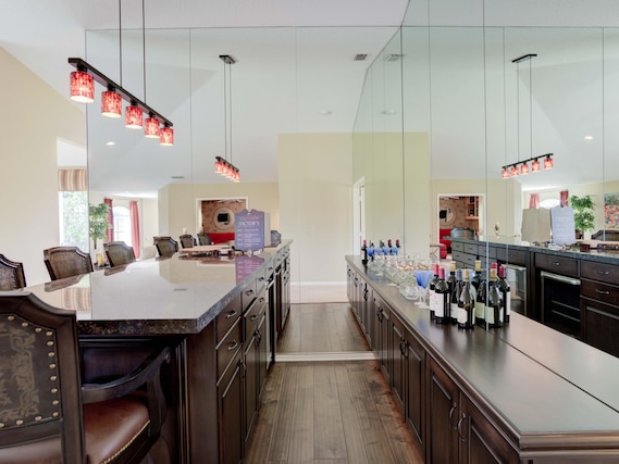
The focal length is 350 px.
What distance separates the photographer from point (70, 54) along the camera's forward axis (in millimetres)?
4406

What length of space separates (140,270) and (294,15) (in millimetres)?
2917

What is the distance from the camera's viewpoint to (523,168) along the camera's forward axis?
1298mm

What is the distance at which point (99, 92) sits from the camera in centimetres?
469

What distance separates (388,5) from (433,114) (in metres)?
1.68

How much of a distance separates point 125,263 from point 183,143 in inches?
76.4

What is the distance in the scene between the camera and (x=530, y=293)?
144cm

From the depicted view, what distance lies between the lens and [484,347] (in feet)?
4.46

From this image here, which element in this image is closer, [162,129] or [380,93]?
[162,129]

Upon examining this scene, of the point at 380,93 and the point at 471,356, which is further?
the point at 380,93

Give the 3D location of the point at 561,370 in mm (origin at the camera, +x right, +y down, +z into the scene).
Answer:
(822, 449, 1129)

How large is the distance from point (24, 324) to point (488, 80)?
1893mm

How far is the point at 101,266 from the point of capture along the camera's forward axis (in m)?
4.80

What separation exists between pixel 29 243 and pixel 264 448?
4.24 m

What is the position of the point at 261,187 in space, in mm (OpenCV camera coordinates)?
(-593, -559, 4454)

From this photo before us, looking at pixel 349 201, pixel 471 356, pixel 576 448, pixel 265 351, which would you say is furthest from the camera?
pixel 349 201

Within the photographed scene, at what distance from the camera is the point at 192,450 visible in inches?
52.5

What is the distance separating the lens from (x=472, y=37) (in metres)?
1.89

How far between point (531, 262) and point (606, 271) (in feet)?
1.19

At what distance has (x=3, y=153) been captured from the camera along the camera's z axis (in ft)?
13.7

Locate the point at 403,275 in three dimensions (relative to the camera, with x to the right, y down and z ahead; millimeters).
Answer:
(715, 331, 2679)

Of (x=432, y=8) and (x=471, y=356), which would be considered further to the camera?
(x=432, y=8)

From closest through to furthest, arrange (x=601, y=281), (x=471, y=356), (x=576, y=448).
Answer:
(x=576, y=448), (x=601, y=281), (x=471, y=356)
